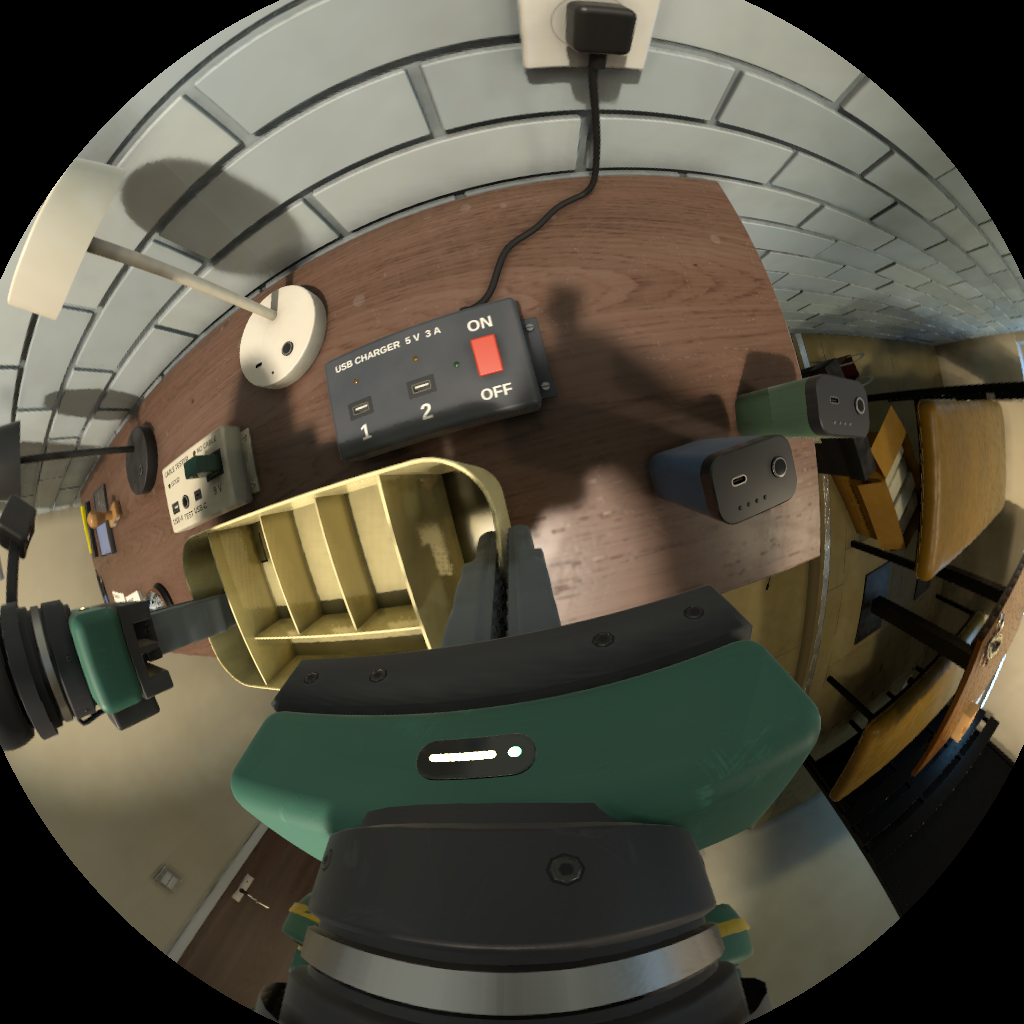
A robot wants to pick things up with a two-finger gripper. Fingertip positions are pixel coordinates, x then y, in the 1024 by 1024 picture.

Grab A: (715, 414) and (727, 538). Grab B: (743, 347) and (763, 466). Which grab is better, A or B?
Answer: A

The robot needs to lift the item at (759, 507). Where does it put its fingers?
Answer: [[687, 435], [760, 516]]

